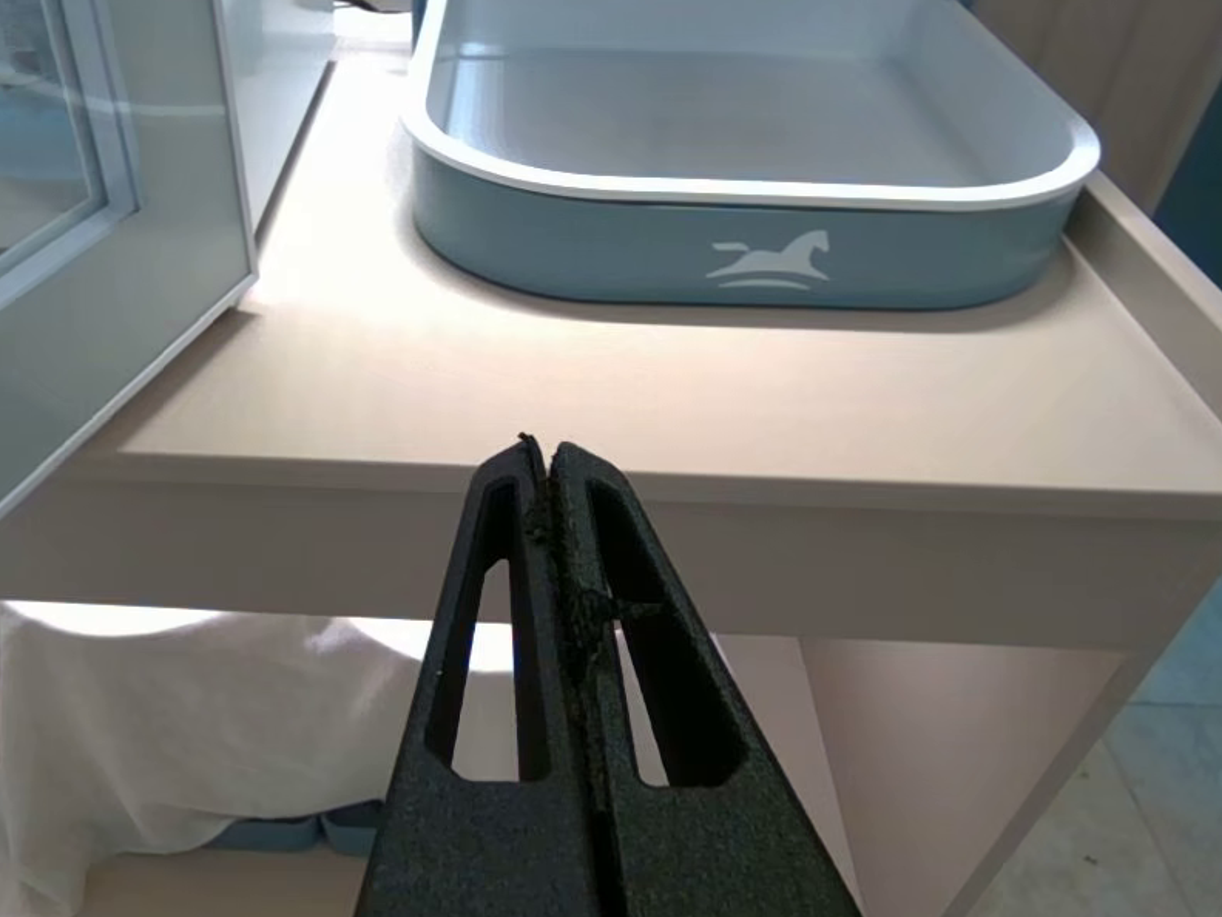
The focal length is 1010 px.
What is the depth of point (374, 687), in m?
0.652
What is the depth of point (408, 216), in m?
0.540
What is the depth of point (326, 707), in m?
0.676
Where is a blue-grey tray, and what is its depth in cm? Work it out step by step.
Position in the image: (755, 252)
Edges: (410, 133), (1097, 150)
Size in the image = sqrt((1097 - 410)^2 + (150 - 133)^2) = 687 px
Physical size ≈ 32.6 cm
Distance = focal length * physical size / size in the image = 1010 * 32.6 / 687 = 47.9 cm
